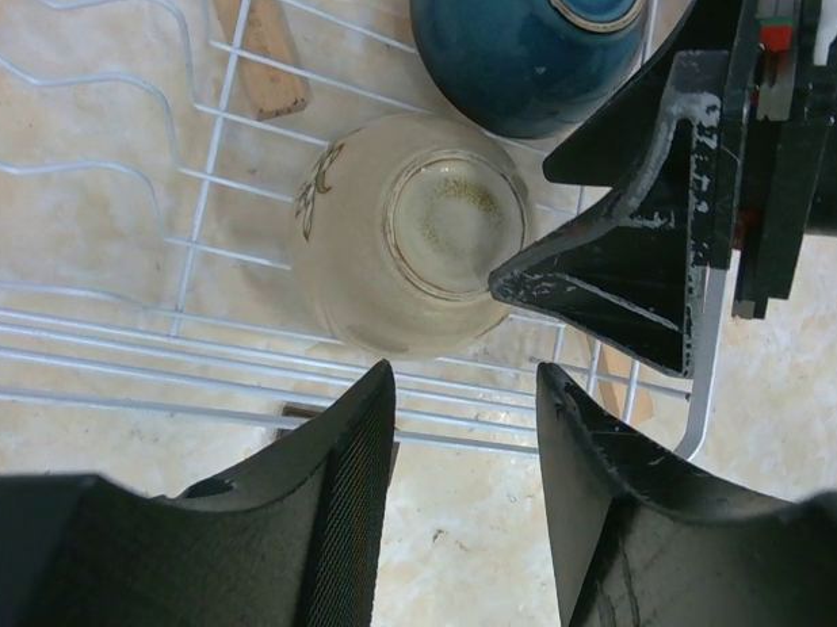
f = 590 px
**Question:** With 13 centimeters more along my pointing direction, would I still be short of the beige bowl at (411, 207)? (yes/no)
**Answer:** No

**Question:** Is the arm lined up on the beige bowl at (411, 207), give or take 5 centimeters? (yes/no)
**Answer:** Yes

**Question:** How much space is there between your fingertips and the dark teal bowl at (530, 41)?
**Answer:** Roughly 17.1 centimeters

